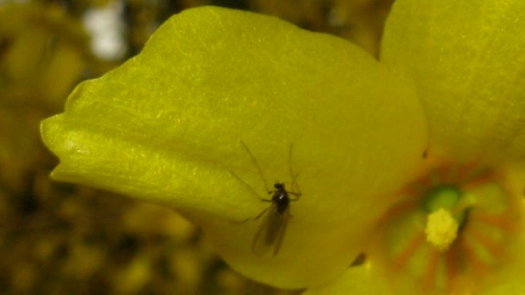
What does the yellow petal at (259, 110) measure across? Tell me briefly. Approximately 1.0cm.
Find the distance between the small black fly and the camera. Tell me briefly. About 5.1cm.
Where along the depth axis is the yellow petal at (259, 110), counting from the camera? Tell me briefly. I'd say 5.0cm.
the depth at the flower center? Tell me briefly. Its depth is about 5.6cm.
